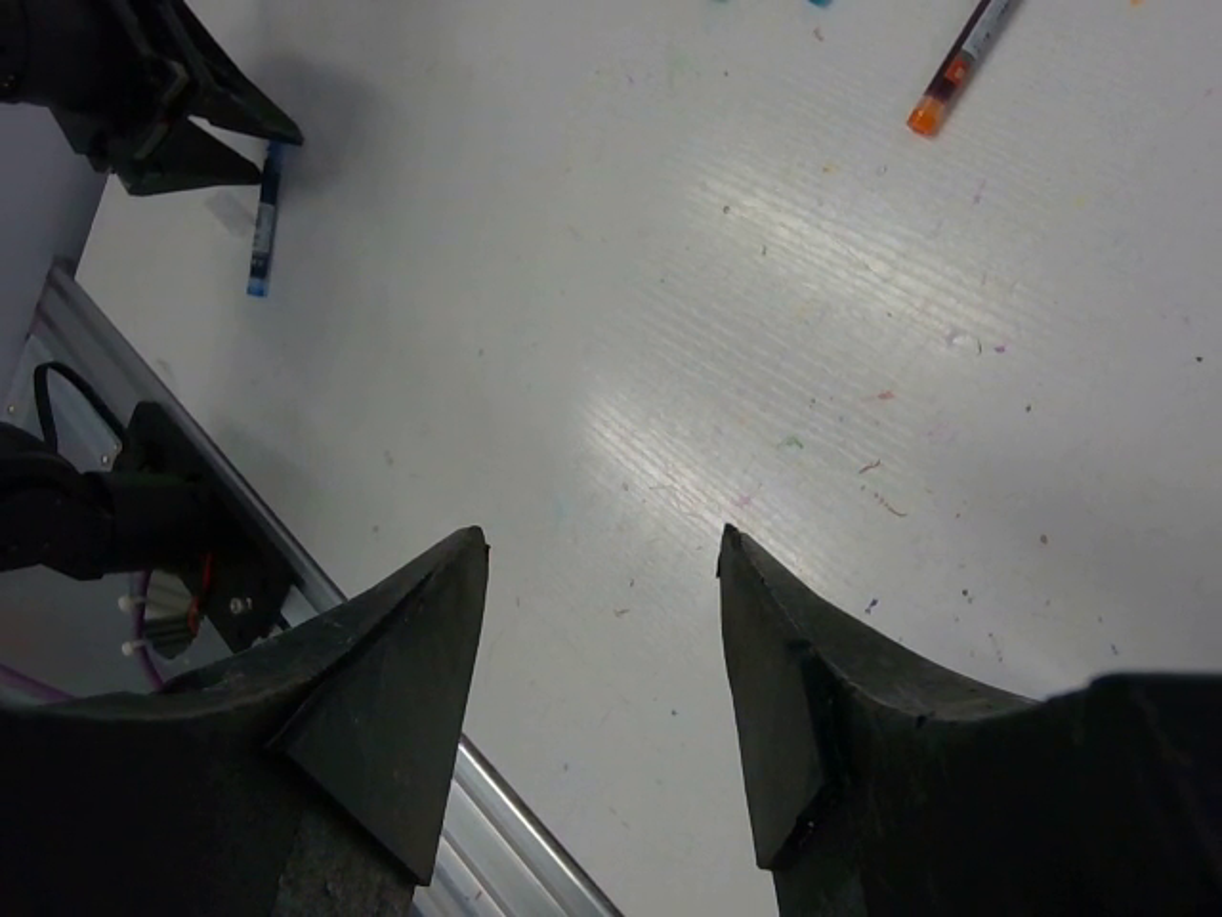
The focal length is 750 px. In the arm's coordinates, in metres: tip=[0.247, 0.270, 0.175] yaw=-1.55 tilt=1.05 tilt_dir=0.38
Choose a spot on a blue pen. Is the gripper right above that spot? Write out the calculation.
Blue pen: at (264, 228)
Where the gripper would land: (837, 528)
Error right in the image ~ -0.352 m
Error up in the image ~ 0.183 m
Image right, in the arm's axes = (cos(yaw), sin(yaw)) = (cos(-1.55), sin(-1.55)) = (0.021, -1.000)
Image up, in the arm's axes = (-sin(yaw), cos(yaw)) = (1.000, 0.021)
Move = error right * image right + error up * image up = -0.352 * (0.021, -1.000) + 0.183 * (1.000, 0.021) = (0.176, 0.356) m
Target = tip + move = (0.247, 0.270) + (0.176, 0.356) = (0.423, 0.626) m
Length of the move = sqrt(0.176**2 + 0.356**2) = 0.397 m
Lined up (within 0.02 m)? 0.397 >= 0.02, so no
